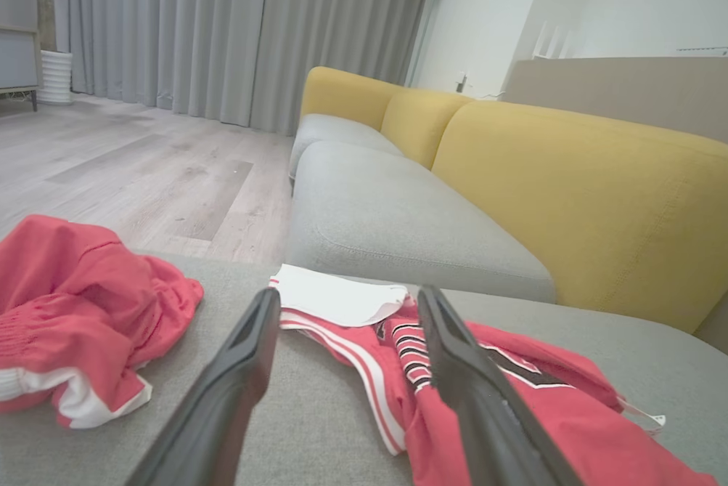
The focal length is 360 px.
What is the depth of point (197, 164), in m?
2.044
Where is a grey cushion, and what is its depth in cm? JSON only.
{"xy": [387, 227], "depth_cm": 73.0}
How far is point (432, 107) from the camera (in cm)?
177.3
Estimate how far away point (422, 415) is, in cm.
21.7
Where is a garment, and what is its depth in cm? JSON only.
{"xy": [38, 325], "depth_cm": 17.3}
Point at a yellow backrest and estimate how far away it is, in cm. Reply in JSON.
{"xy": [635, 203], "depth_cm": 67.4}
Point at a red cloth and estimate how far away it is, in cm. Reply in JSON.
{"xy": [635, 477], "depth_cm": 20.6}
